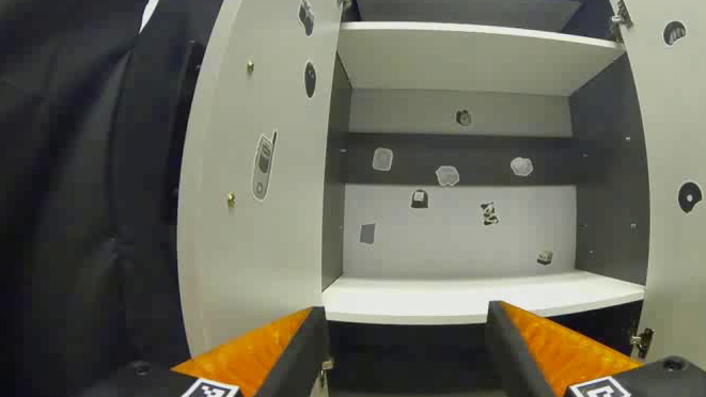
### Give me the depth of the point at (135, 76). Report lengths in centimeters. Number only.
94.1

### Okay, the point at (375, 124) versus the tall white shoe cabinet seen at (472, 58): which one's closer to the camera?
tall white shoe cabinet seen at (472, 58)

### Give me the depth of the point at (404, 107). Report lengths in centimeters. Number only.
70.7

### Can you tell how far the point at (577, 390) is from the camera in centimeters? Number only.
6.3

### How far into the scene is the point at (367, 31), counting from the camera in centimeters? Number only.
49.3

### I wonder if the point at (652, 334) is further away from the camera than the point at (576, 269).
No

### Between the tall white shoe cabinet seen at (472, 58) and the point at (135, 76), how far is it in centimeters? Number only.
107.9

